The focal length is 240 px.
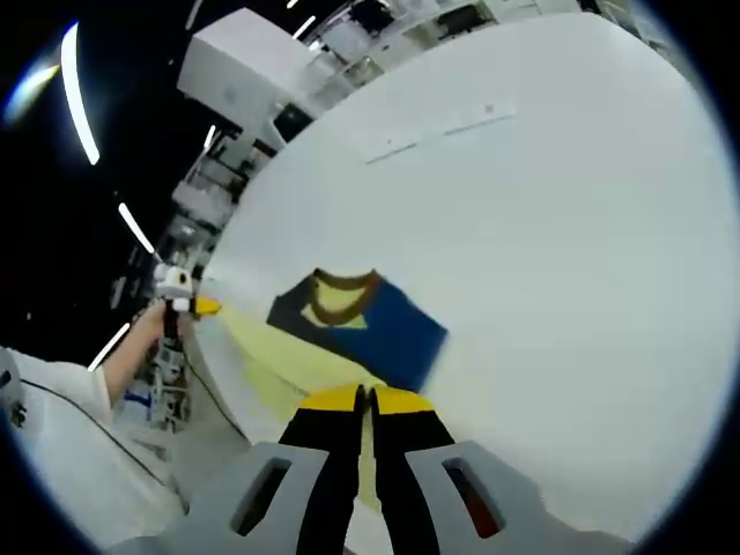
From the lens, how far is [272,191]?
0.923 metres

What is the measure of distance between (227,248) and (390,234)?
1181 mm

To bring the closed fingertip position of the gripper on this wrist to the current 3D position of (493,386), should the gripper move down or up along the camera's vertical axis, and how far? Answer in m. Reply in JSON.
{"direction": "down", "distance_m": 0.027}

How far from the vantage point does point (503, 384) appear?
15.1 centimetres

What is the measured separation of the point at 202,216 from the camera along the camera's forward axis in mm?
5075

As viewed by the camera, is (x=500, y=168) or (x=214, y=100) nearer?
(x=500, y=168)

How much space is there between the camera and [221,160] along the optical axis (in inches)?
185.98

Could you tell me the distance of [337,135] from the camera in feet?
2.166

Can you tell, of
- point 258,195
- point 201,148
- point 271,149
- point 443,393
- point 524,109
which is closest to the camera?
point 443,393

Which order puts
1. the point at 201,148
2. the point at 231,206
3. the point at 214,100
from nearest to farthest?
the point at 214,100 < the point at 201,148 < the point at 231,206

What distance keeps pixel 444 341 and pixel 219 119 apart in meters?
3.951

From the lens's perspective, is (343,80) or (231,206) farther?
(231,206)

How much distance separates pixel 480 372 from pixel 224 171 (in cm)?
660.0

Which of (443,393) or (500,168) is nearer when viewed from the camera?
(443,393)

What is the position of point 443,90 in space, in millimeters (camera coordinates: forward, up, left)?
(373, 379, -157)

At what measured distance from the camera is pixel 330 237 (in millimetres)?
413

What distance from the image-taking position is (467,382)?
17.2cm

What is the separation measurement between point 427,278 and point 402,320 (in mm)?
50

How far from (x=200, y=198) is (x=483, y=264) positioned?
6.645 metres

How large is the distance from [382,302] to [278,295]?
0.260 metres

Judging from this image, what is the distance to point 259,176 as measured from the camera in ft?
4.817

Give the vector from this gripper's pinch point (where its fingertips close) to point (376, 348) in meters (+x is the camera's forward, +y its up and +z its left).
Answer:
(0.114, -0.016, 0.001)

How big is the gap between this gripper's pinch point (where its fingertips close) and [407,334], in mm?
99

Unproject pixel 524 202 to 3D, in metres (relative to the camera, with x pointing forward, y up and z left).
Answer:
(0.193, 0.072, -0.153)

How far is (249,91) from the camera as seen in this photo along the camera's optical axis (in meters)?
2.048

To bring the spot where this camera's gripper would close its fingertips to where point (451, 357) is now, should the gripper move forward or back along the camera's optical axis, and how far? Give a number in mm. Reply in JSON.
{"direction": "forward", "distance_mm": 64}

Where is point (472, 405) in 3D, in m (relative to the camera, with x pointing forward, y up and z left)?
(0.161, -0.099, -0.083)
